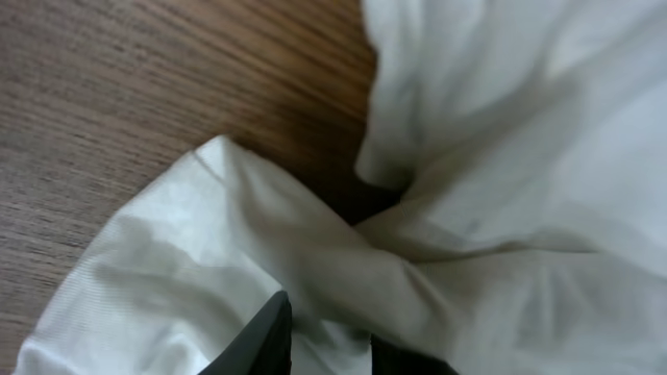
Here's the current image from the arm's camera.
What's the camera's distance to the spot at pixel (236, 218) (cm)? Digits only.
9.4

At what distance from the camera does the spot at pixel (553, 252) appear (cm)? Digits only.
11.9

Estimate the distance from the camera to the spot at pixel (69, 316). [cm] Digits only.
9.9

